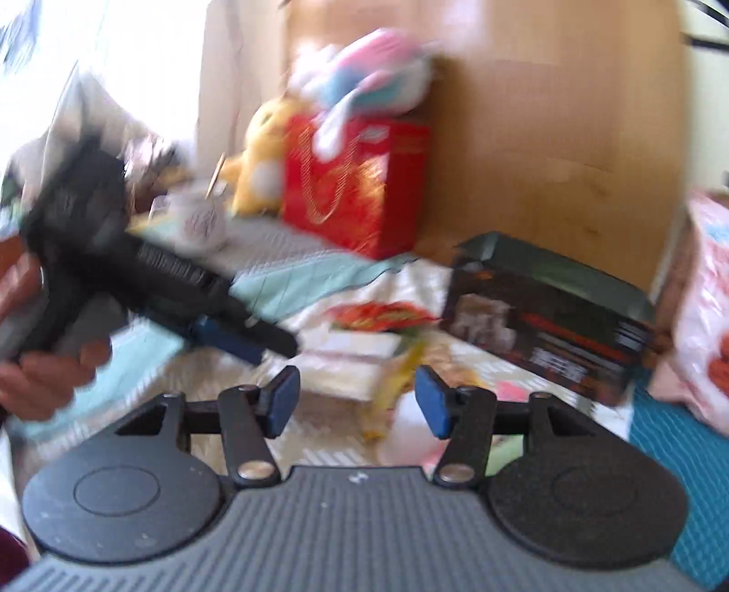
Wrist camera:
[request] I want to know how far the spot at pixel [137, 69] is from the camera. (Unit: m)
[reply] About 0.680 m
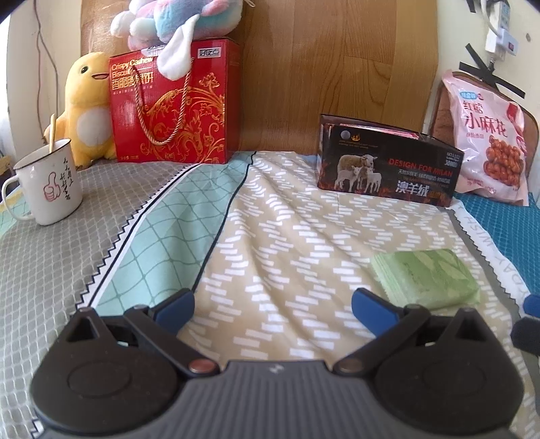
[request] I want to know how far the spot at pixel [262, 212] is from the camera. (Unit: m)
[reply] About 0.253 m
